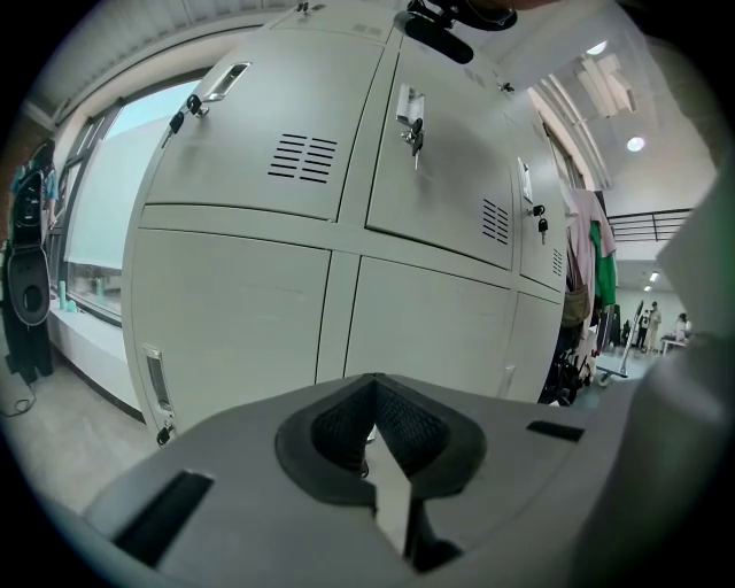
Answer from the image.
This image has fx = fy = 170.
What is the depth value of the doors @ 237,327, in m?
0.153 meters

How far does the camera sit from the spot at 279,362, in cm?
16.6 centimeters

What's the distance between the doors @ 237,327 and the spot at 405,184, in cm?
24.9 centimeters

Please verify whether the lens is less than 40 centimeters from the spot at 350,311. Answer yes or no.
Yes

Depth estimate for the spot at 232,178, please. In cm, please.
13.8 centimeters

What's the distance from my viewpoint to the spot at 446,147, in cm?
20.0 centimeters

